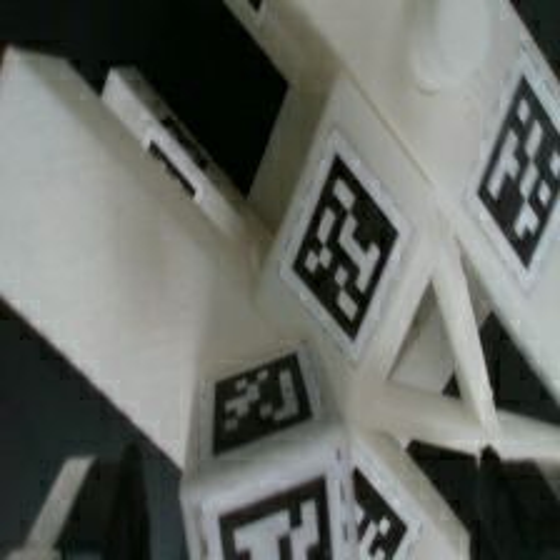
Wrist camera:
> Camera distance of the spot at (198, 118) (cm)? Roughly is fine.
18
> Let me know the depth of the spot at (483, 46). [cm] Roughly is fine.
9
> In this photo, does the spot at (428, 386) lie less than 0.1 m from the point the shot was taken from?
No.
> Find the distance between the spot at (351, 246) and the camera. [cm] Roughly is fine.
11
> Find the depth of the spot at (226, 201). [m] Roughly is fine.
0.17
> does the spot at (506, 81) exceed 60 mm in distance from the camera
Yes.
